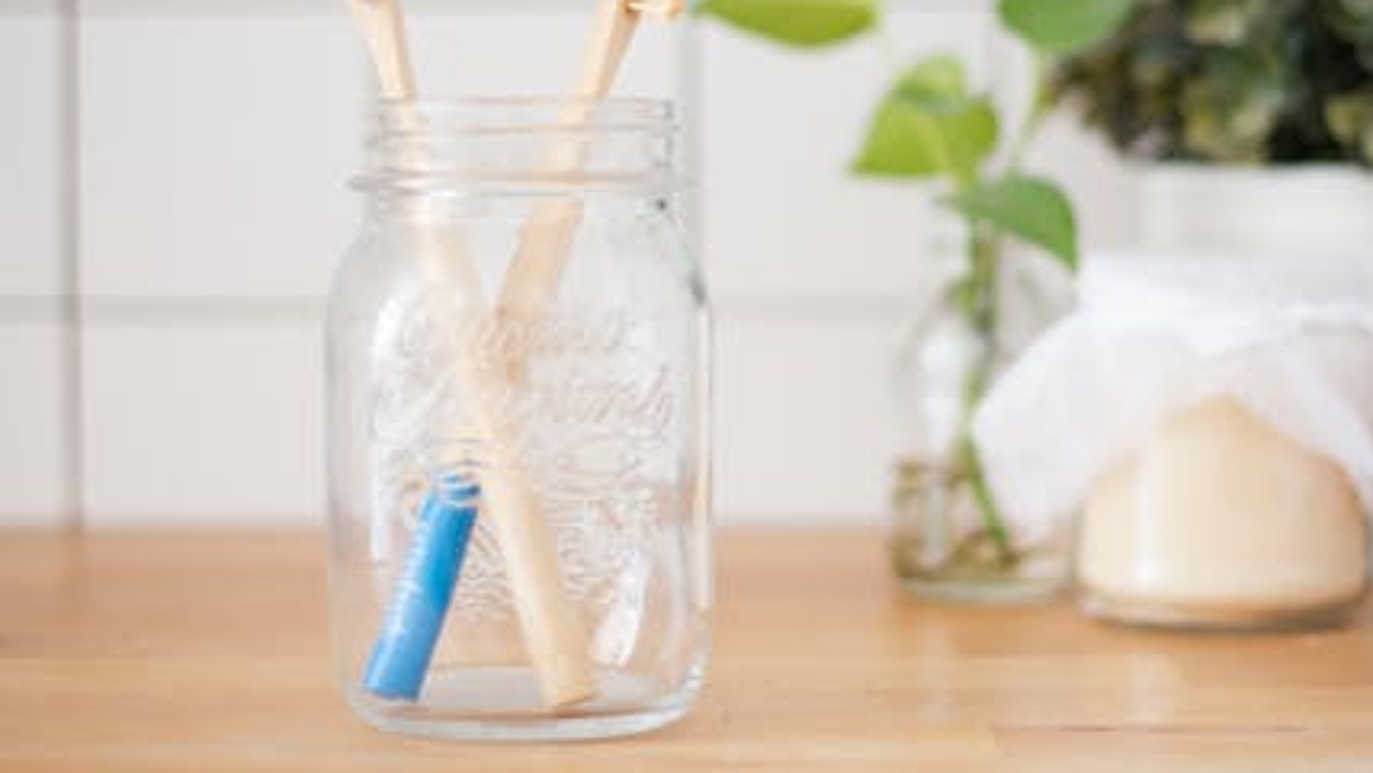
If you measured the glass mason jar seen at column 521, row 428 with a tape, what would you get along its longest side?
about 13.8 centimeters

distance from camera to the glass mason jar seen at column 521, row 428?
about 70.6 centimeters

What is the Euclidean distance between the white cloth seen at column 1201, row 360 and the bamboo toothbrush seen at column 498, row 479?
about 19.2 centimeters

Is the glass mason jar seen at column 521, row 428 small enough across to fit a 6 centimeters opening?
no

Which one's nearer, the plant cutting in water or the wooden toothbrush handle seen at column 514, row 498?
the wooden toothbrush handle

